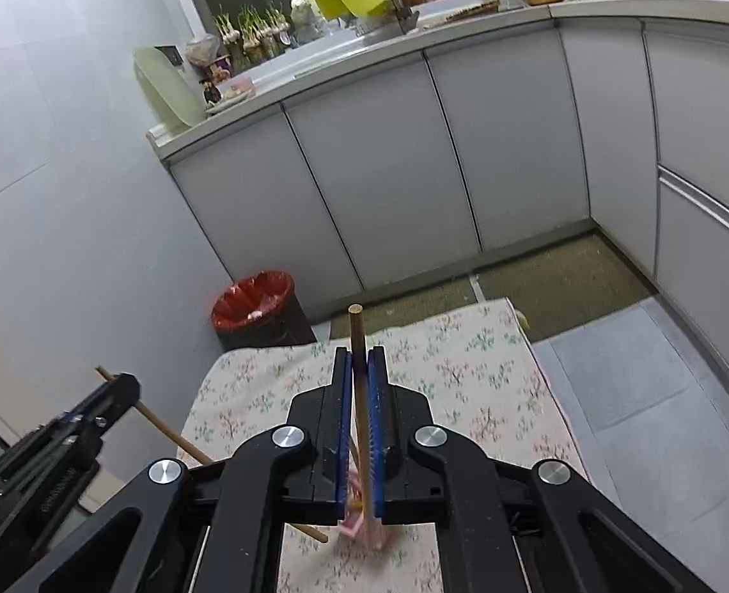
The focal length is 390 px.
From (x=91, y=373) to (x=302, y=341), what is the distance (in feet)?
2.041

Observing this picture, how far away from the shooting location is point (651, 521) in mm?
511

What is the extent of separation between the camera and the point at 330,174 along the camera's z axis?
108.0 cm

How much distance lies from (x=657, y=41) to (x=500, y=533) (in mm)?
845

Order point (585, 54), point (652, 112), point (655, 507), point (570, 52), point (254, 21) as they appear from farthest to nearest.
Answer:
point (254, 21) > point (570, 52) > point (585, 54) > point (652, 112) > point (655, 507)

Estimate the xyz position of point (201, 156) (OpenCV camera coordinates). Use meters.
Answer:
(-0.479, -0.402, 1.033)

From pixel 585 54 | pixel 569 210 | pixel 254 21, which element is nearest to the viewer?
pixel 585 54

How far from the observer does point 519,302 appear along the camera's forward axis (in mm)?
1125

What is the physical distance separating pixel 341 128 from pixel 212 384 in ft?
2.387

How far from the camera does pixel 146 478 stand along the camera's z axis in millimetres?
66

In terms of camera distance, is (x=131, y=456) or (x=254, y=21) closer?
(x=131, y=456)

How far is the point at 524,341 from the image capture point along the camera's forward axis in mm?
609

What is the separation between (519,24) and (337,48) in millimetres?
763

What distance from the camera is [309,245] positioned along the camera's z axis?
1214 mm

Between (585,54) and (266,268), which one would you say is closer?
(585,54)

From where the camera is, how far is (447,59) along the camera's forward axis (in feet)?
2.907

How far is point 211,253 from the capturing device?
1.196 meters

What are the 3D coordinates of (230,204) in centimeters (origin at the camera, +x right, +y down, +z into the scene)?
(-40.8, -27.5, 112.7)

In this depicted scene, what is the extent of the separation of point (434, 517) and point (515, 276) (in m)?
1.244

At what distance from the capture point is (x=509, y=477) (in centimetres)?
7.6

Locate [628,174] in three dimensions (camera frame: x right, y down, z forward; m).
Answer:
(0.679, -0.297, 0.809)

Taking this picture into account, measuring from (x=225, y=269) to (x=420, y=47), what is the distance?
915mm

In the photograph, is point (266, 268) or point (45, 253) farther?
point (266, 268)
